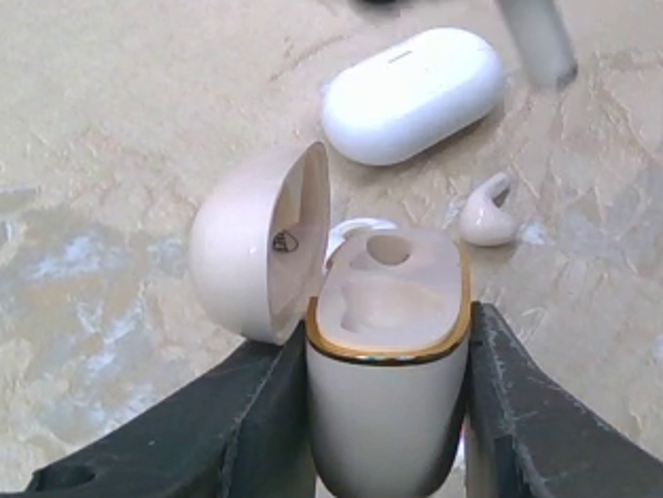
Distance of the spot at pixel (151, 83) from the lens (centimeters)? 30.7 cm
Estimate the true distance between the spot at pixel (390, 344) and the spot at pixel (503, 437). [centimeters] 2.3 cm
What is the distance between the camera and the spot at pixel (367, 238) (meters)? 0.133 m
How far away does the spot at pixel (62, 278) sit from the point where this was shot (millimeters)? 265 mm
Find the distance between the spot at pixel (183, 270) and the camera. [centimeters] 26.4 cm
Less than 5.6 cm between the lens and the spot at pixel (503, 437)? No
